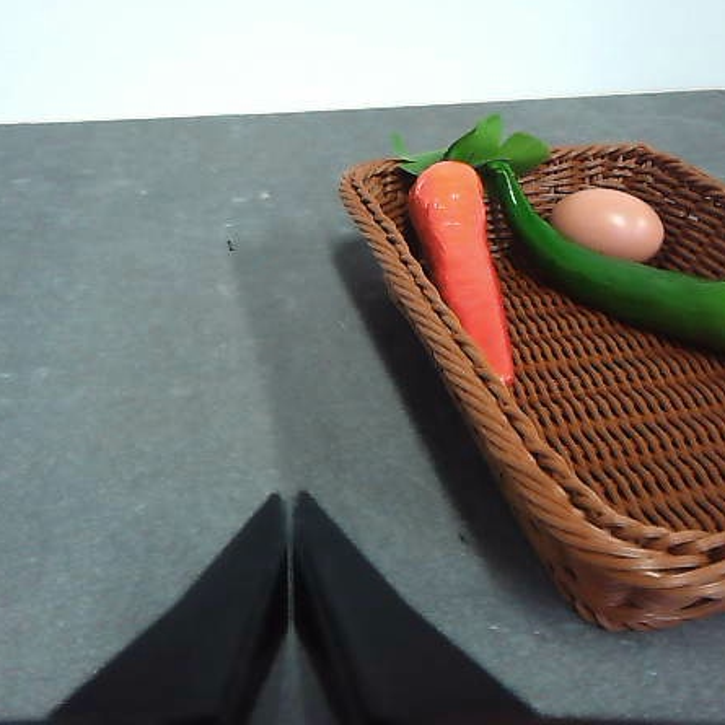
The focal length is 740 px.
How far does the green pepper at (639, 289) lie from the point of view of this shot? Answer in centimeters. 35.6 centimeters
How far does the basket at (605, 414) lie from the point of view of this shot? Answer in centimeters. 31.4 centimeters
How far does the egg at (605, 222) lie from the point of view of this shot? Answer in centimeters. 40.0 centimeters
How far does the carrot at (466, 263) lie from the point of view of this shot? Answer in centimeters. 35.0 centimeters
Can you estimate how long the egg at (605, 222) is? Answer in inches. 2.3 inches
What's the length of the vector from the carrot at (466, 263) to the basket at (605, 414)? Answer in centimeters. 9.1 centimeters
